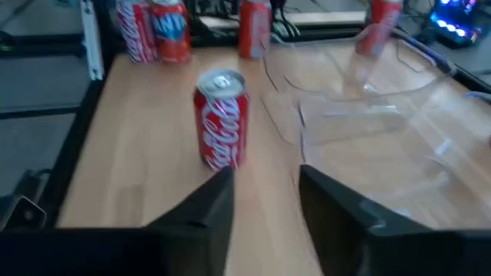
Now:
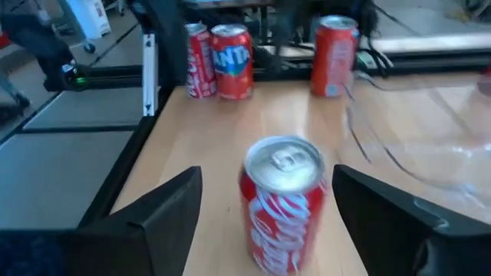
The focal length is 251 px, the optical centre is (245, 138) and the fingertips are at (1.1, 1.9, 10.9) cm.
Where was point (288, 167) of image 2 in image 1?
[224, 85]
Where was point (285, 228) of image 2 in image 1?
[226, 124]
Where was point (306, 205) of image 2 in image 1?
[237, 106]
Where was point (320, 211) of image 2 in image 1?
[246, 112]
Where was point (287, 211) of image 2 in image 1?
[226, 110]
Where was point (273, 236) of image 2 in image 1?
[218, 132]
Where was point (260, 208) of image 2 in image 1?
[209, 111]
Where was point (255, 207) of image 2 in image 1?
[205, 112]
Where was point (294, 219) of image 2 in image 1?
[231, 116]
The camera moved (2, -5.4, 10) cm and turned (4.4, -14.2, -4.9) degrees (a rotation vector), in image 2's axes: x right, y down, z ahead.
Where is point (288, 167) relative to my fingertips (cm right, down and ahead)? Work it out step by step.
Same point in image 1: (224, 85)
Lens distortion: small
Without the rotation = (224, 85) rotated by (-4.4, 14.2, 4.9) degrees = (290, 105)
Disparity in y = 105 - 167 = -62 px
Pixels from centre = 105 - 138 = -33 px
Depth = (focal length * move down - pixels from centre * move ahead) / disparity = (251 * (-5.4) - (-33) * 10) / (-62) = (-1355.4 - (-330)) / (-62) = -1025.4 / (-62) = 16.5 cm
Right of the camera = (x - centre x) * depth / focal length = (288 - 245) * 16.5 / 251 = 2.8 cm
Down from the camera = (y - centre y) * depth / focal length = (167 - 138) * 16.5 / 251 = 1.9 cm
From the fingertips = (right, down, depth) - fingertips = (2.8, 1.9, 16.5) - (1.1, 1.9, 10.9) = (1.7, 0.0, 5.6) cm
Between the fingers? no
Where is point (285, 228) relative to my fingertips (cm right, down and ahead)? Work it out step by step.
Same point in image 1: (226, 124)
Lens distortion: small
Without the rotation = (226, 124) rotated by (-4.4, 14.2, 4.9) degrees = (289, 144)
Disparity in y = 144 - 228 = -84 px
Pixels from centre = 144 - 138 = 6 px
Depth = (focal length * move down - pixels from centre * move ahead) / disparity = (251 * (-5.4) - 6 * 10) / (-84) = (-1355.4 - 60) / (-84) = -1415.4 / (-84) = 16.9 cm
Right of the camera = (x - centre x) * depth / focal length = (285 - 245) * 16.9 / 251 = 2.7 cm
Down from the camera = (y - centre y) * depth / focal length = (228 - 138) * 16.9 / 251 = 6.1 cm
From the fingertips = (right, down, depth) - fingertips = (2.7, 6.1, 16.9) - (1.1, 1.9, 10.9) = (1.6, 4.2, 6.0) cm
Between the fingers? no
